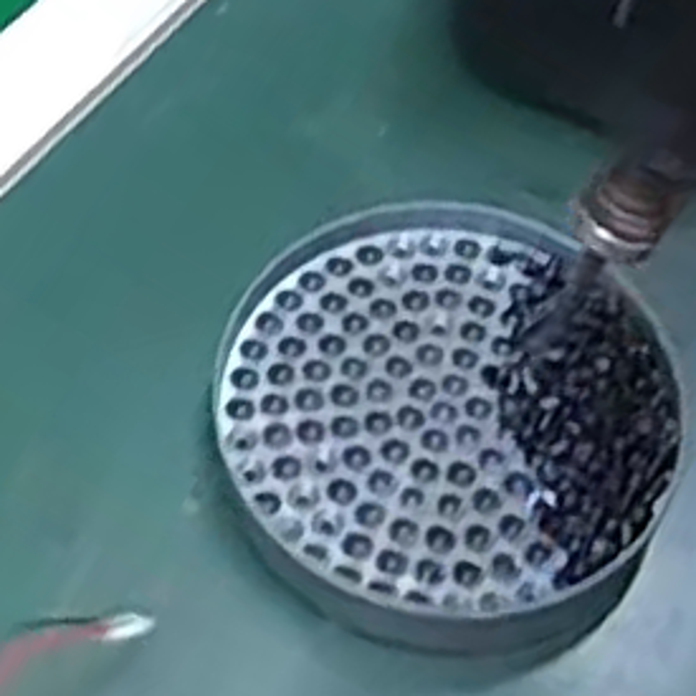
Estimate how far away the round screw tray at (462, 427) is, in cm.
40.3
